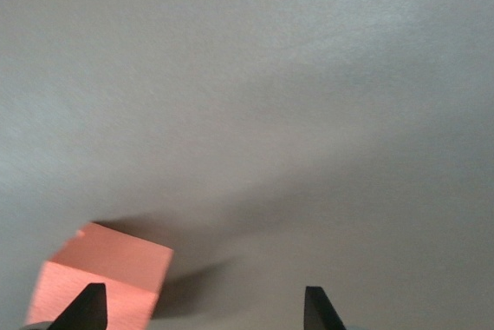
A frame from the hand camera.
jaw alignment to the orange block @ (104, 270)	0.053 m to the left, then 0.014 m up
fingertip approach offset of the orange block @ (104, 270)	0.011 m
